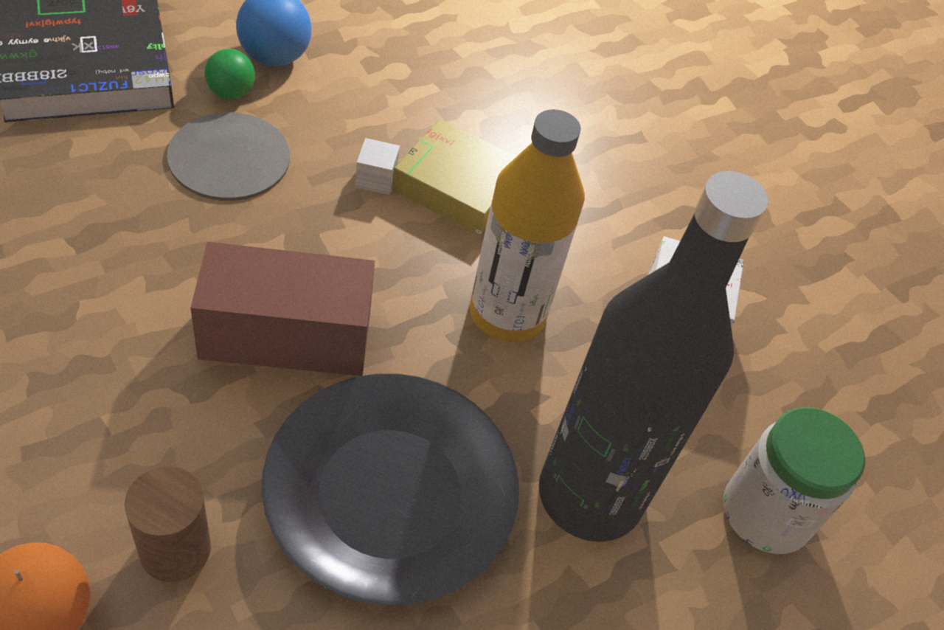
A straight line from the surface at x=219, y=268 to the ball @ x=229, y=74 would be 0.235m long.
The camera sees the ball @ x=229, y=74 at a depth of 0.876m.
The bottle @ x=650, y=372 and the surface at x=452, y=38 differ in depth, and the closer of them is the bottle @ x=650, y=372.
Checking the surface at x=782, y=488 against the box @ x=452, y=175, the farther from the camera turns out to be the box @ x=452, y=175.
